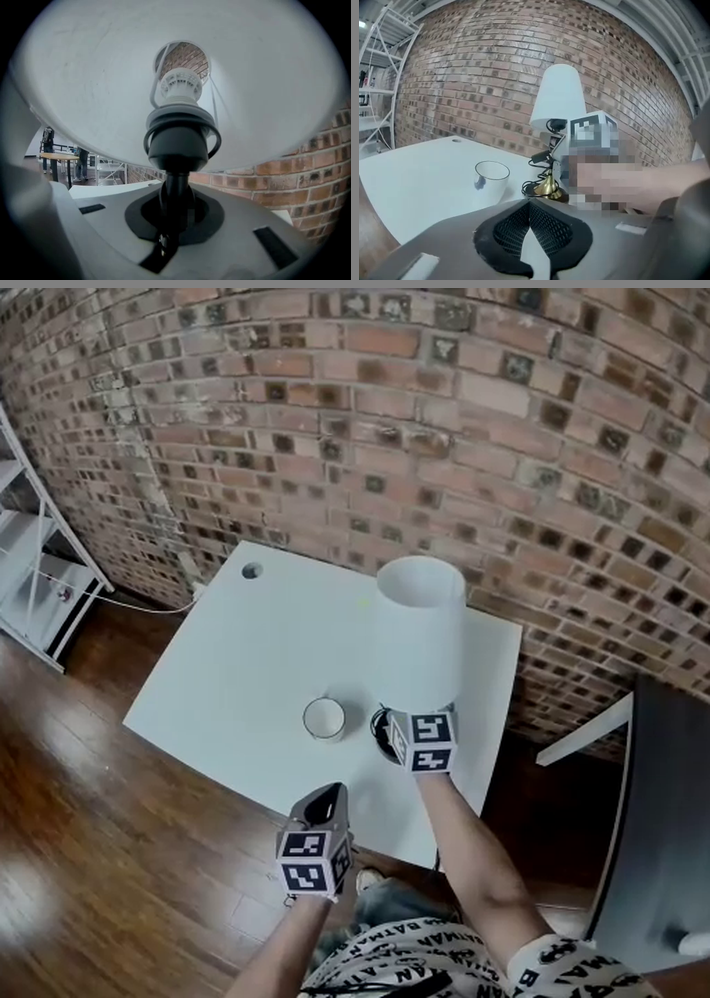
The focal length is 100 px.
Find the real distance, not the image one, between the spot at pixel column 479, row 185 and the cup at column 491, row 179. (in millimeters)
31 mm.
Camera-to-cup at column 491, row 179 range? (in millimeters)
163 mm.
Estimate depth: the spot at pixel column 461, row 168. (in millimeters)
284 mm.
